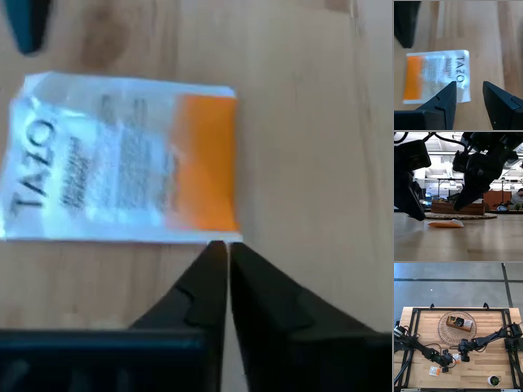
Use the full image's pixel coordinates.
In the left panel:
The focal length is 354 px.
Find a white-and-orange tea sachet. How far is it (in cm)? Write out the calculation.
Location: (120, 160)
Opposite edges: (5, 155), (235, 160)
Span in pixels = √((235 − 5)² + (160 − 155)²) = 230 px
Physical span ≈ 8.2 cm
Depth = focal length × physical span / span in pixels = 354 × 8.2 / 230 = 12.6 cm
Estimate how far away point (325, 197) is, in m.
0.134
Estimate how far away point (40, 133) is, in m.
0.126
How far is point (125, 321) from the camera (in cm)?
11.1
